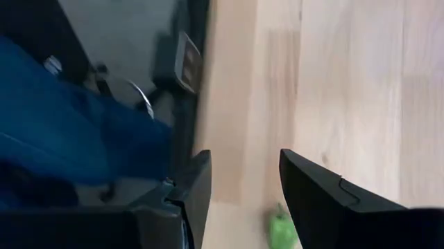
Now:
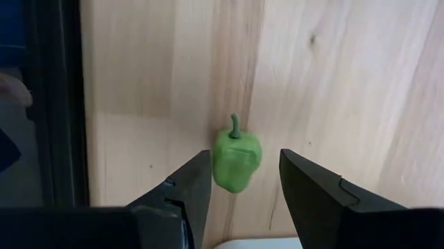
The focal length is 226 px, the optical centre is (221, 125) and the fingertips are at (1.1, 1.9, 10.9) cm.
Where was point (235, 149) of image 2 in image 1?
[281, 223]
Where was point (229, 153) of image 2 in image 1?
[277, 227]
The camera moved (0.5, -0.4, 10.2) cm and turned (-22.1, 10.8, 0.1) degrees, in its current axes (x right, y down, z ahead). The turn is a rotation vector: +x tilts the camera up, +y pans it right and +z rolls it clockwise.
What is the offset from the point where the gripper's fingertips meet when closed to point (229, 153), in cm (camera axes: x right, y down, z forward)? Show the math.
In image 1: (277, 227)
Lens distortion: small, but the shift is too small to rely on once the turn is undone
Estimated depth ≈ 11.7 cm
Right of the camera = (x − centre x) × depth / focal length = (229 − 221) × 11.7 / 226 = 0.4 cm
Down from the camera = (y − centre y) × depth / focal length = (153 − 125) × 11.7 / 226 = 1.4 cm
Offset = (right, down, depth) − fingertips = (0.4, 1.4, 11.7) − (1.1, 1.9, 10.9) = (-0.7, -0.5, 0.8) cm
If I closed now, would that point be between the fingertips? maybe
